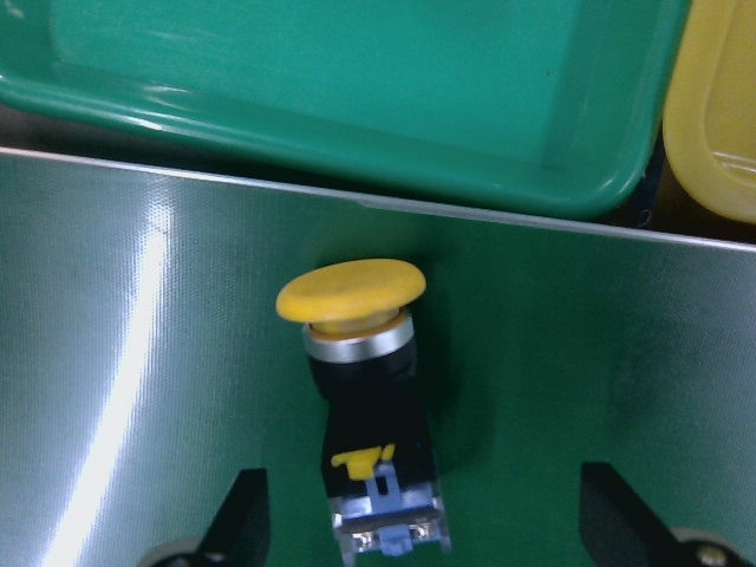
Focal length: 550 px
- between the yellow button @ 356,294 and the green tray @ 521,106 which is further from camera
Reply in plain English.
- Looks like the green tray.
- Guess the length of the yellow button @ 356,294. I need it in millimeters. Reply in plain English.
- close to 41mm
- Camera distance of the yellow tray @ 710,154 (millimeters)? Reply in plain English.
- It's roughly 192mm from the lens.
